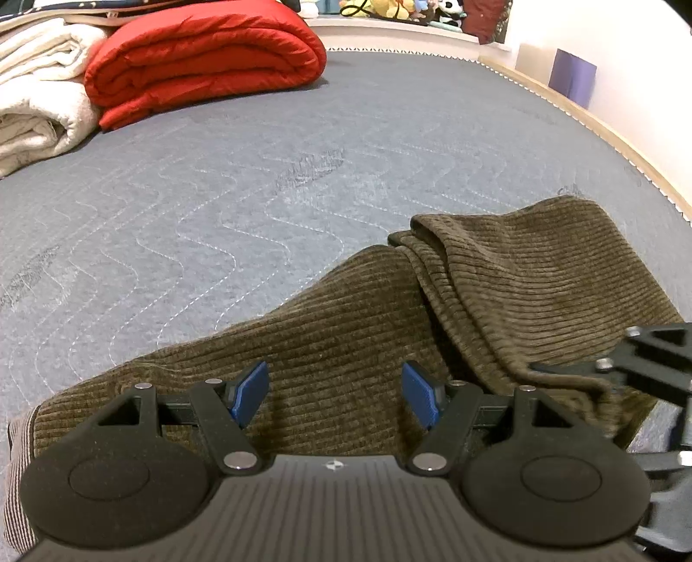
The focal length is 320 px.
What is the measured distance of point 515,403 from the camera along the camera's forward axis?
0.252 ft

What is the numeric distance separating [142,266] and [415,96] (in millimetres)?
677

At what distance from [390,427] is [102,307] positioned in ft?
0.956

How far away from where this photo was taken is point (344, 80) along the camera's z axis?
0.718m

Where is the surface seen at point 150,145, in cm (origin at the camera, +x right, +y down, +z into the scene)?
(-35.4, -26.8, 49.3)

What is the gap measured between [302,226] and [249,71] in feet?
1.763

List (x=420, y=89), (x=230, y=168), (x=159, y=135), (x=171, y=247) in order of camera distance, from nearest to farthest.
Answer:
1. (x=171, y=247)
2. (x=230, y=168)
3. (x=159, y=135)
4. (x=420, y=89)

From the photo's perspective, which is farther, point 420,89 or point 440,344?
point 420,89

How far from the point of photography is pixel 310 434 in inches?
5.65

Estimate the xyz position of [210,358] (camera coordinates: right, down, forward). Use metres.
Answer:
(-0.070, 0.039, 0.164)

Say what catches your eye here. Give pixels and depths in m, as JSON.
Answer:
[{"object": "grey quilted mattress", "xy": [259, 172], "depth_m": 0.408}, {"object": "purple box", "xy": [570, 78], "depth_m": 0.830}, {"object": "folded red quilt", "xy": [203, 60], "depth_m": 0.537}]

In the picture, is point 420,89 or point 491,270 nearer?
point 491,270

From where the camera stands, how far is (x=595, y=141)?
2.026 ft

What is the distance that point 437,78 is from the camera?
2.592 feet

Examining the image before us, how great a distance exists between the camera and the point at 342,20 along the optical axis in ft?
3.061

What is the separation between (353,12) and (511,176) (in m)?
1.326

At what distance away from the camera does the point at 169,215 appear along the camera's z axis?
352 mm

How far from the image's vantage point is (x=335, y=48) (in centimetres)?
102.1
